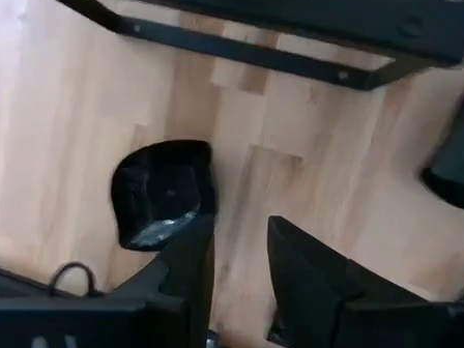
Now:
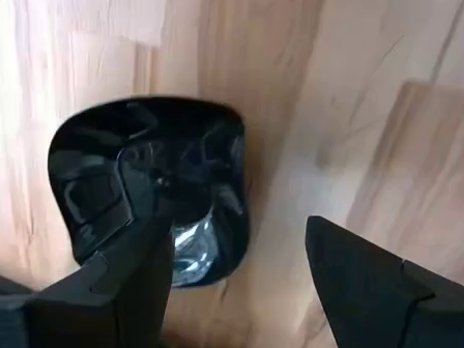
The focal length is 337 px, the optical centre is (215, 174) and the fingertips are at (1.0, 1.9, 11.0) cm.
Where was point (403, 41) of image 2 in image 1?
[248, 128]
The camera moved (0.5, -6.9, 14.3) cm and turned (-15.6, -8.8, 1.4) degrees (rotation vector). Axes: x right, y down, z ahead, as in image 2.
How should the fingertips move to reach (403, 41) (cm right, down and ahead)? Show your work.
Match in image 1: (248, 128)
Lens distortion: small
Without the rotation = (248, 128) rotated by (15.6, 8.8, -1.4) degrees = (304, 24)
Parallax in x = 304 − 403 = -99 px
Pixels from centre = 304 − 215 = 89 px
Depth = (focal length × move right − pixels from centre × move ahead) / parallax = (337 × 0.5 − 89 × 14.3) / (-99) = (168.5 − 1272.7) / (-99) = -1104.2 / (-99) = 11.2 cm
Right of the camera = (x − centre x) × depth / focal length = (403 − 215) × 11.2 / 337 = 6.2 cm
Down from the camera = (y − centre y) × depth / focal length = (41 − 174) × 11.2 / 337 = -4.4 cm
From the fingertips = (right, down, depth) − fingertips = (6.2, -4.4, 11.2) − (1.0, 1.9, 11.0) = (5.2, -6.3, 0.2) cm
Between the fingers? no
